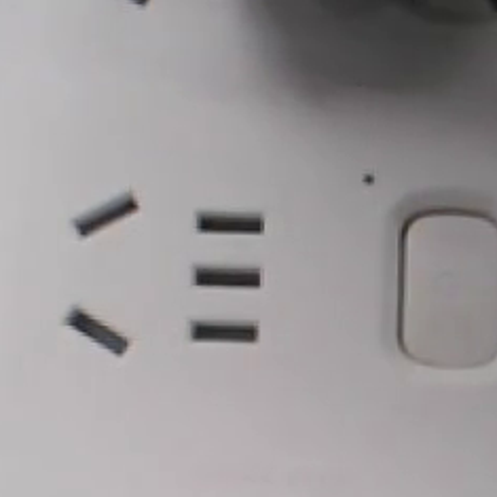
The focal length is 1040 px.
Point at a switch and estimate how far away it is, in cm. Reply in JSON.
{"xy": [451, 250], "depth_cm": 11.4}
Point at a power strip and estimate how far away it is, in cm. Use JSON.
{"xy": [275, 474], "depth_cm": 11.0}
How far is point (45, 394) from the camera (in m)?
0.113
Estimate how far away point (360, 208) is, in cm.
11.5
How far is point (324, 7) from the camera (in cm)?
11.9
